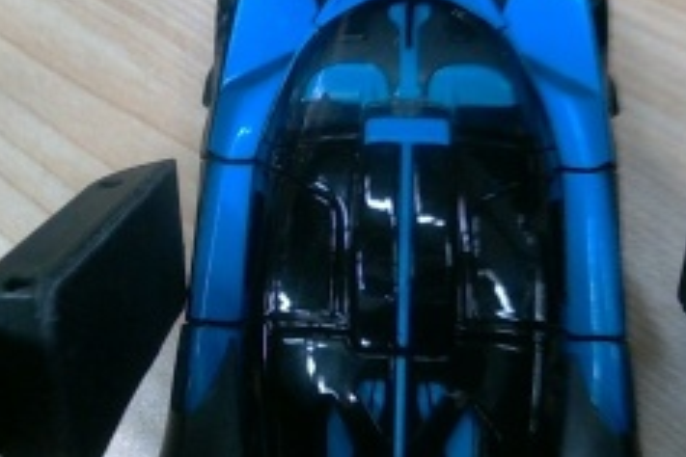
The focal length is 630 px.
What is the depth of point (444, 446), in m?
0.07
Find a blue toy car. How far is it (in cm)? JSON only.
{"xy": [403, 377], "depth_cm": 7.2}
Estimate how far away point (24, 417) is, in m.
0.06
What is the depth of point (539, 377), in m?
0.07
